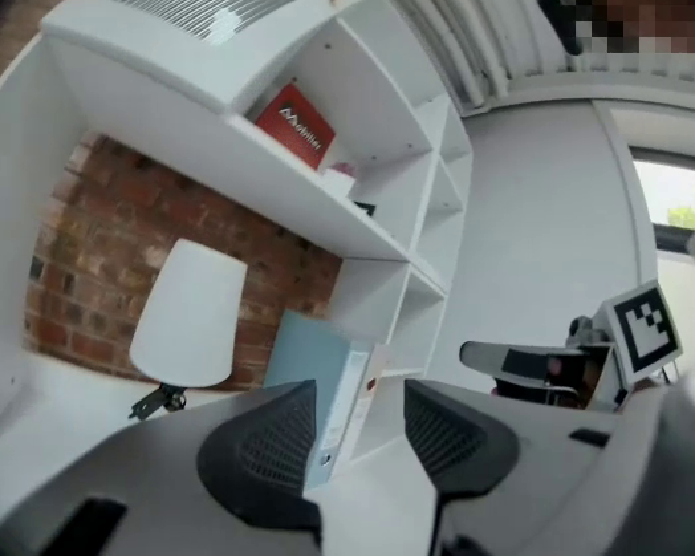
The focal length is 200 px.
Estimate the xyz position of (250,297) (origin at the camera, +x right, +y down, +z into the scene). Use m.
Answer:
(-0.257, 0.052, 0.502)

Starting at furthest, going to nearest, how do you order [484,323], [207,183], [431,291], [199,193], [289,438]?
1. [484,323]
2. [431,291]
3. [199,193]
4. [207,183]
5. [289,438]

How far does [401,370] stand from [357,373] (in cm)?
19.0

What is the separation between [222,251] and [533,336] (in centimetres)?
110.5

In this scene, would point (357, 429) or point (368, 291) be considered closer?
point (357, 429)

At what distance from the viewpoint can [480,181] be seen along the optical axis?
0.971 meters

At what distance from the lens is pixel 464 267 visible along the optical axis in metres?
0.909

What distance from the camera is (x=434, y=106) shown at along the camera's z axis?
1.707 ft

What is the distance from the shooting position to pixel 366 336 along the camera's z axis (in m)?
0.444

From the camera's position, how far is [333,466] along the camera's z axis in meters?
0.326

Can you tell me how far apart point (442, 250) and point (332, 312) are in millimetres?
441

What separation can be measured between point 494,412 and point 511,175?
1314 mm

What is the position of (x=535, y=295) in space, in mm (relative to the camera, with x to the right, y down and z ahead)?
(786, 69, 643)

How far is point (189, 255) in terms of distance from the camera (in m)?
0.220

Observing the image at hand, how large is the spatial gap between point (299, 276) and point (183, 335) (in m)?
0.399

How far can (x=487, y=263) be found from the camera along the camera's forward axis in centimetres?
83.2

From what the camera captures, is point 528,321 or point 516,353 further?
point 528,321

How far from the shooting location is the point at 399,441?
0.522 m

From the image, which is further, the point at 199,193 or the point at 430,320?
the point at 430,320

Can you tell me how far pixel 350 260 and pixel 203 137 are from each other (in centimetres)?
43.9

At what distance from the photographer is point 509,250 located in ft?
2.528

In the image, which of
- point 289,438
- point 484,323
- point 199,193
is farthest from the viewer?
point 484,323

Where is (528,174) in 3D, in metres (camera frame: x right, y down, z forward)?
(0.963, -0.569, 0.773)
